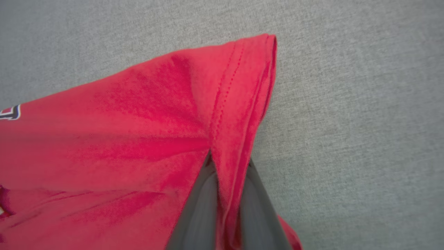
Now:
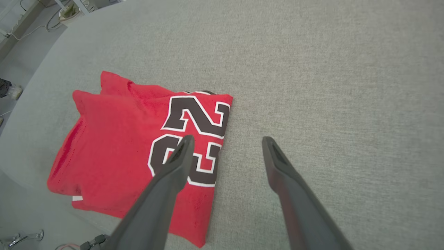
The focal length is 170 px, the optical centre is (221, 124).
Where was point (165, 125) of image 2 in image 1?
moved
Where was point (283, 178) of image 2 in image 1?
on the gripper
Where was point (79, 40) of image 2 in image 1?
out of view
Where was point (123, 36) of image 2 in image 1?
out of view
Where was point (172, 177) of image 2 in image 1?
on the gripper
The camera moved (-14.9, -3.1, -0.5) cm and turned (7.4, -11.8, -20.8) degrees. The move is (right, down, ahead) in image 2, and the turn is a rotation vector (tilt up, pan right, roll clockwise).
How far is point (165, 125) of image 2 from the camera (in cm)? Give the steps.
In image 1: it moved, so can't triangulate
Depth ≈ 18.9 cm
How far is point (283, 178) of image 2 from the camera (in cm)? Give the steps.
In image 1: it moves with the camera, so can't triangulate
Depth ≈ 7.8 cm
